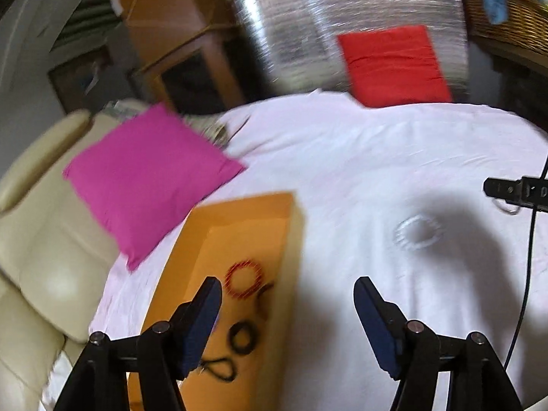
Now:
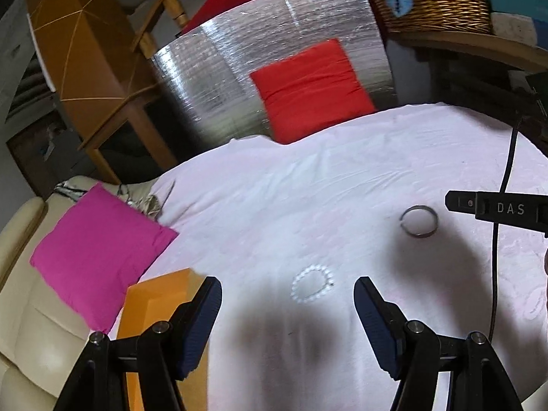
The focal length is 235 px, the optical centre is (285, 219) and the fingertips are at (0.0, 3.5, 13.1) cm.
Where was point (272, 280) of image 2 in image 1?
[373, 223]
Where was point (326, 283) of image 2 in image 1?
[433, 235]
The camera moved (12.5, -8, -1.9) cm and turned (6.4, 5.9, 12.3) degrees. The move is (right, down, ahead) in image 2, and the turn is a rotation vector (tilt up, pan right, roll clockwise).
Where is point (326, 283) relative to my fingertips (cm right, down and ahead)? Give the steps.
Same point in image 1: (433, 235)
Lens distortion: too large to triangulate
Estimated depth ≈ 32.0 cm
Right of the camera ≈ 5.8 cm
Down from the camera ≈ 9.1 cm
From the fingertips = (right, down, depth) - fingertips = (5.8, 9.1, 32.0) - (0.0, 3.5, 13.1) = (5.8, 5.6, 18.9) cm
Between the fingers? no
